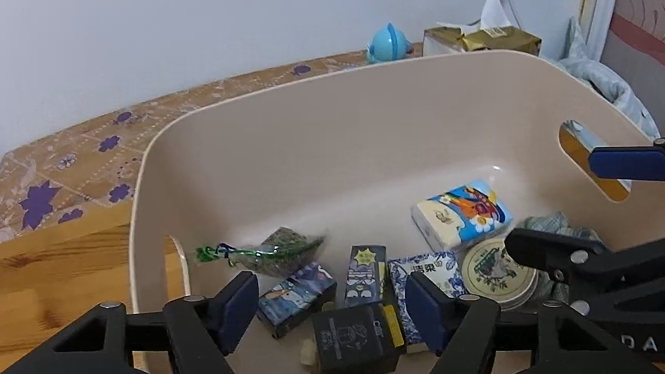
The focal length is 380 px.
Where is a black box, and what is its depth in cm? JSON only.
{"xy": [354, 339], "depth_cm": 17.9}
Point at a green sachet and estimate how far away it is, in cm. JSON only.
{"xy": [277, 252], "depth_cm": 23.4}
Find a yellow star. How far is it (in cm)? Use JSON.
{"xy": [366, 256], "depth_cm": 25.3}
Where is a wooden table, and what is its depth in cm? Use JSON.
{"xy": [42, 288], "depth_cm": 26.6}
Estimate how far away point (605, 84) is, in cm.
48.9
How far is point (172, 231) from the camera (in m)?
0.206
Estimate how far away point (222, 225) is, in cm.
27.8
